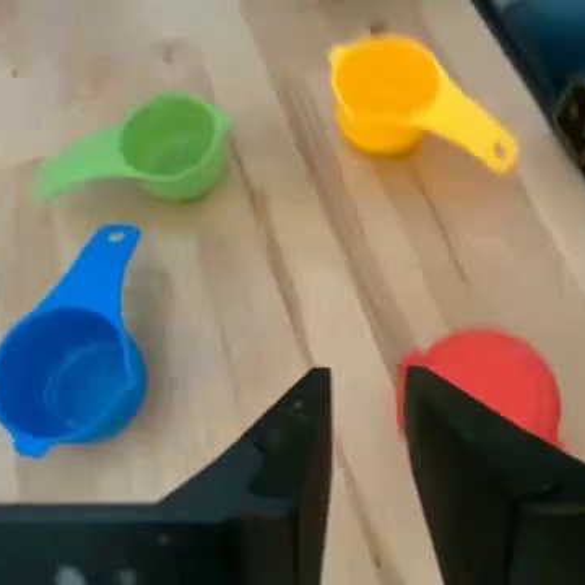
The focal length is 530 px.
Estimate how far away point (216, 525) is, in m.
0.036
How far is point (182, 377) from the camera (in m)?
0.335
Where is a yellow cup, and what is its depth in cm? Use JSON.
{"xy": [403, 99], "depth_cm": 38.6}
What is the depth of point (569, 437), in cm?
30.9
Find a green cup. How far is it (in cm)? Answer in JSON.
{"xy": [161, 148], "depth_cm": 37.7}
